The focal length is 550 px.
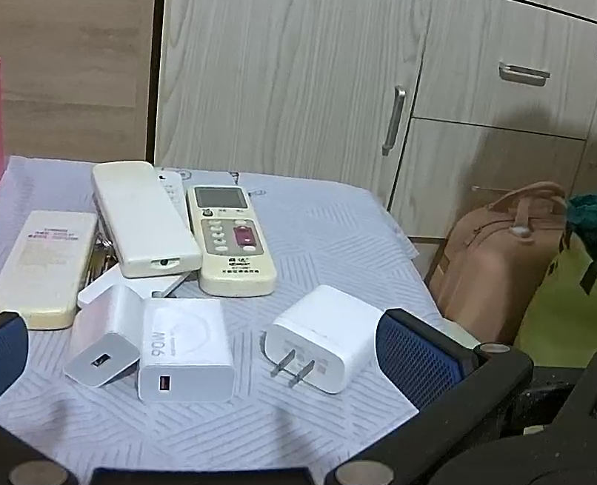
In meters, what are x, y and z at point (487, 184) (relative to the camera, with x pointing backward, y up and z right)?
(-0.937, 0.097, 0.337)

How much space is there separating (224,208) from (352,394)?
0.651ft

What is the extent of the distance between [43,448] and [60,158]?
0.677 meters

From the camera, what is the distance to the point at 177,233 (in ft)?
1.177

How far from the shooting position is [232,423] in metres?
0.267

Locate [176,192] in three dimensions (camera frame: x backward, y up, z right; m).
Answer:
(-0.448, 0.042, -0.101)

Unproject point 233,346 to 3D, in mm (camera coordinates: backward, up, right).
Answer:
(-318, -61, -37)

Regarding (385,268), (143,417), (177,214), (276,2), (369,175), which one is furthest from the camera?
(369,175)

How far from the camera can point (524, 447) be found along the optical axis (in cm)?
6.5

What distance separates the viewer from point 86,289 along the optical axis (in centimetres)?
31.6

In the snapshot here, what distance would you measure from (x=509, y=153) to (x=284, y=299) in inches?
27.33

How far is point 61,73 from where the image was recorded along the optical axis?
0.741 metres

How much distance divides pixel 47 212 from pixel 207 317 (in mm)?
169

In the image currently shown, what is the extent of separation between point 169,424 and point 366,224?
11.01 inches

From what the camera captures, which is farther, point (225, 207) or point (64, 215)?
point (225, 207)

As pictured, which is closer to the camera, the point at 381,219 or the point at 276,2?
the point at 381,219

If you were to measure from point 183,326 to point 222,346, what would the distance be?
24mm

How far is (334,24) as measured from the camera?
2.460ft

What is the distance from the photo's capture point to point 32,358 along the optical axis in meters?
0.273

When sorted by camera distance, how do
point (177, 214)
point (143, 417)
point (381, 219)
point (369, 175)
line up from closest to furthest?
point (143, 417), point (177, 214), point (381, 219), point (369, 175)

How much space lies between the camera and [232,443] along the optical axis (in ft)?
0.840

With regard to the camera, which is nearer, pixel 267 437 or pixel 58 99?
pixel 267 437

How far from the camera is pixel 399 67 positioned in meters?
0.800
